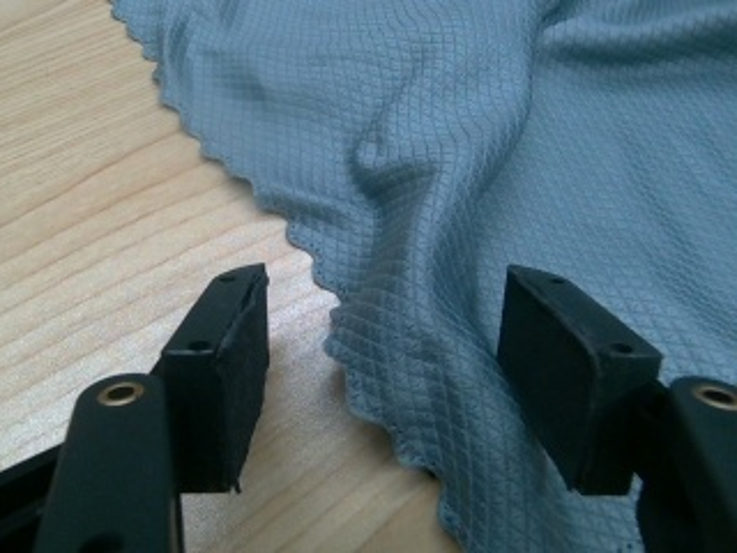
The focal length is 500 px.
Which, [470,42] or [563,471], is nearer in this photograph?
[563,471]

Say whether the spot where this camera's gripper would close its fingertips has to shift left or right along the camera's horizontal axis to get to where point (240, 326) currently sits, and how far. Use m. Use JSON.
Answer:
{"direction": "left", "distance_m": 0.022}

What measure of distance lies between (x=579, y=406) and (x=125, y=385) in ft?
0.20

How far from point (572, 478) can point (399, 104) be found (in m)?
0.10

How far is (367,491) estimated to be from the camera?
96 millimetres

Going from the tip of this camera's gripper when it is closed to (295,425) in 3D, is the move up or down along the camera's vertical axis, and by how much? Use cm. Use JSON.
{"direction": "down", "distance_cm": 2.3}

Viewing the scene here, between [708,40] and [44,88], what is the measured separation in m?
0.20

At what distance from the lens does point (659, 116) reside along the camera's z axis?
151 millimetres

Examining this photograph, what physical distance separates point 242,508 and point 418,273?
55 millimetres

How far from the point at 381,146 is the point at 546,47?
0.240ft

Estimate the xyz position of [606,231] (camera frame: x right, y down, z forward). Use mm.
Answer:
(60, -11, 130)

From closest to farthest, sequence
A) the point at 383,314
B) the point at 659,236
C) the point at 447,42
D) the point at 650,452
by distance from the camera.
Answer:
1. the point at 650,452
2. the point at 383,314
3. the point at 659,236
4. the point at 447,42

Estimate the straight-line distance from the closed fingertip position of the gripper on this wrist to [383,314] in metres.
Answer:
0.02

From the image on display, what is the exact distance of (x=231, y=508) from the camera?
93mm

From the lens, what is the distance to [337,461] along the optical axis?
0.322 ft

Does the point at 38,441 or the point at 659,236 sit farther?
the point at 659,236

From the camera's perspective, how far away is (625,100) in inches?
6.05

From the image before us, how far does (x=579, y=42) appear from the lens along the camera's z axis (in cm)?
16.1

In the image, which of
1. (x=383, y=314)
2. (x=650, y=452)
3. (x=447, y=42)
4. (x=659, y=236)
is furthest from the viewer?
(x=447, y=42)

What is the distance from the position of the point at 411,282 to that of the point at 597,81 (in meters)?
0.11

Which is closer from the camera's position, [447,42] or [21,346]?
[21,346]

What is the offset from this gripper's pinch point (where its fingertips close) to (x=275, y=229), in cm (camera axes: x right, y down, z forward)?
(-2.6, -2.0, 1.2)

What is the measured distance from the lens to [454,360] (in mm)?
86

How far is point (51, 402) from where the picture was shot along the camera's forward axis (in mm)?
100

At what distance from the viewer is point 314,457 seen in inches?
3.88

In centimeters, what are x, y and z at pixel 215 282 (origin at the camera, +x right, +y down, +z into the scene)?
(-2.7, 0.1, 8.8)

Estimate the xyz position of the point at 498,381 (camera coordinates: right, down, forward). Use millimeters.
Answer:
(22, 18, 88)
